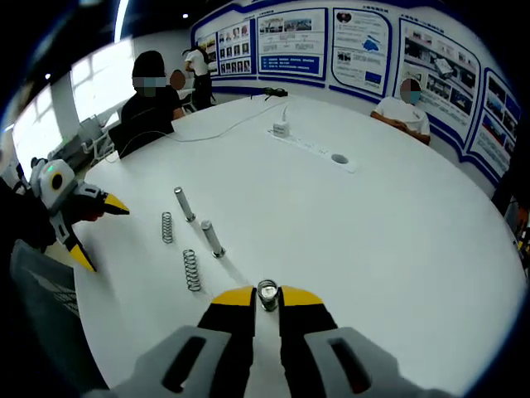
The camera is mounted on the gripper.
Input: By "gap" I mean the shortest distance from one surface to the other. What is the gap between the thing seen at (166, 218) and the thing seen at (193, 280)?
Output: 2.7 cm
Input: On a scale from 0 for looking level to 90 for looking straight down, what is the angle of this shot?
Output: 44 deg
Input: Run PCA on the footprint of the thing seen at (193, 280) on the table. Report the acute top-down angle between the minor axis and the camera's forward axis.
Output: 69 deg
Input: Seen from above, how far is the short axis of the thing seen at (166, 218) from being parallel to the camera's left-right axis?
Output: 20 deg
